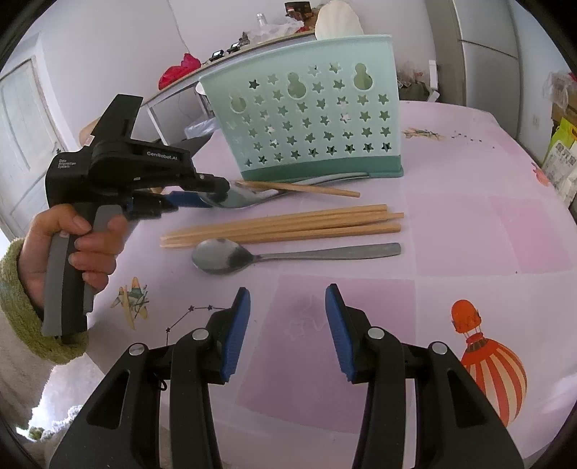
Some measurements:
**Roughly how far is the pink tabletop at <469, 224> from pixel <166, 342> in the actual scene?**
approx. 262 millimeters

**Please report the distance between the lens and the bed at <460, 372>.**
This image doesn't seem to have a bed in it.

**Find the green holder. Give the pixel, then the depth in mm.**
<307, 115>, 181 millimeters

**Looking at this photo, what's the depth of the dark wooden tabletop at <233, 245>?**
This image doesn't seem to have a dark wooden tabletop in it.

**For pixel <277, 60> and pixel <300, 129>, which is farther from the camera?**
pixel <300, 129>

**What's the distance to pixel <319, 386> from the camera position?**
approx. 99 millimeters

